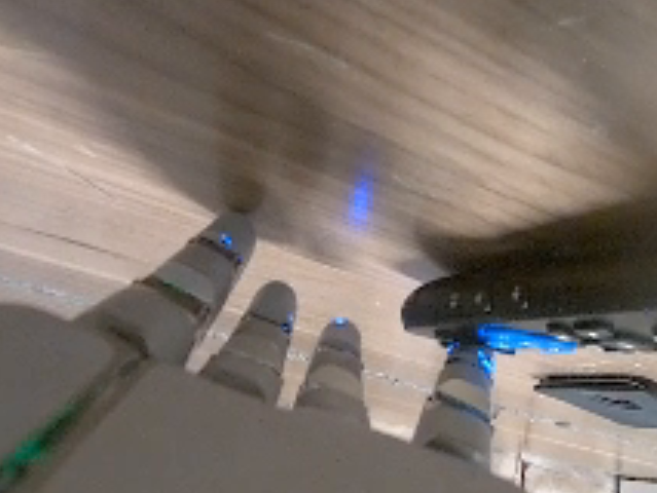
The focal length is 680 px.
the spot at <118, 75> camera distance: 0.10 m
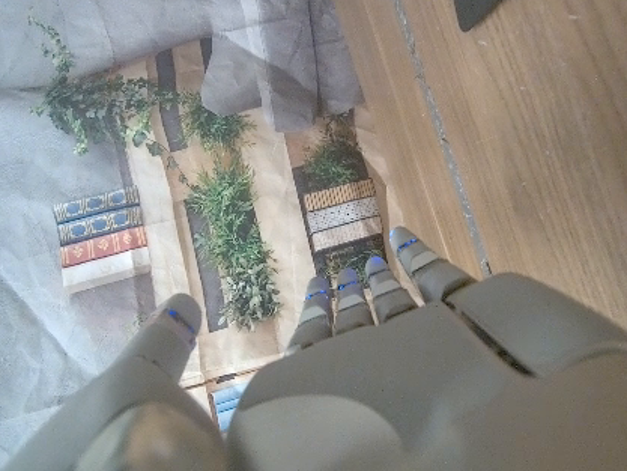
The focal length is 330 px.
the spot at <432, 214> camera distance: 0.41 m
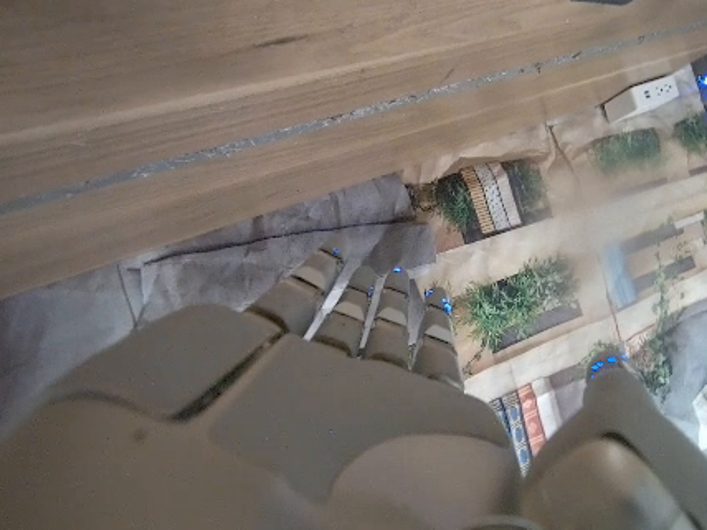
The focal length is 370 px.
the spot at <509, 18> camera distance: 0.28 m
